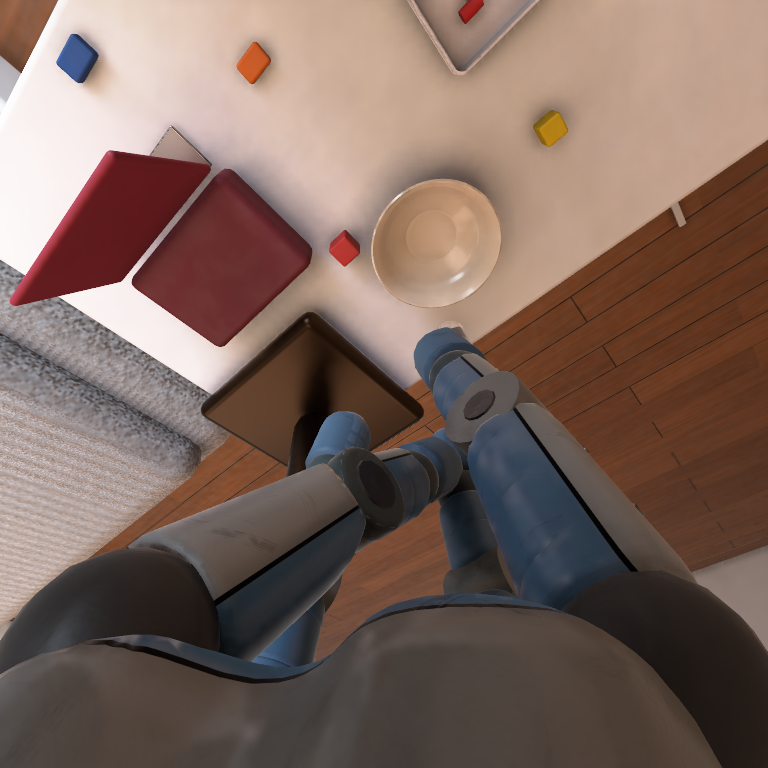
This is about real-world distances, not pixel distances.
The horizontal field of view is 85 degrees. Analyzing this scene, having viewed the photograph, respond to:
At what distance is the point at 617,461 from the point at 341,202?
2045 mm

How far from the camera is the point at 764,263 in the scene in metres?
1.417

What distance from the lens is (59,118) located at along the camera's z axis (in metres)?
0.424

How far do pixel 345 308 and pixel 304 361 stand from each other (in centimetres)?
9.4

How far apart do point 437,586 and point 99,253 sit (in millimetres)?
2853

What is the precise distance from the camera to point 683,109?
44.7 cm

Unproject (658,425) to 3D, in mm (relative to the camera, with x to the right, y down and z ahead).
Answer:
(1247, 189, 1894)

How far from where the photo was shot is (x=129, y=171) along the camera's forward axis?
32.5 centimetres

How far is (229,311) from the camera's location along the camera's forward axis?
1.686ft

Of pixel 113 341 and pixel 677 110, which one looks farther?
pixel 113 341

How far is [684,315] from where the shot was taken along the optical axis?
1.532 meters

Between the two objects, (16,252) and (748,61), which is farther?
(16,252)

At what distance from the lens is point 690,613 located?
43 millimetres

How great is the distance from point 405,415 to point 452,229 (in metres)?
0.286

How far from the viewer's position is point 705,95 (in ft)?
1.442

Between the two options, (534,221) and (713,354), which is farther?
(713,354)

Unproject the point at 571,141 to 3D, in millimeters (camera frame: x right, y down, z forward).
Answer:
(207, -268, 460)

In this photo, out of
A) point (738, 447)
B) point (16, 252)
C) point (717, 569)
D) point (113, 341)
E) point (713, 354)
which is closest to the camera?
point (16, 252)

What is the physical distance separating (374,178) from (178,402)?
2.207 ft

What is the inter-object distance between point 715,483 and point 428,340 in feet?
8.977

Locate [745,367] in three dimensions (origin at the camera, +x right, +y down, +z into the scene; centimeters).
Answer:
(147.7, -6.7, 170.3)

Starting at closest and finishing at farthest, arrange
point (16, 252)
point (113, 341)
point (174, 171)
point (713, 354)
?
point (174, 171) < point (16, 252) < point (113, 341) < point (713, 354)

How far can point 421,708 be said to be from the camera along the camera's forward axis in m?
0.027
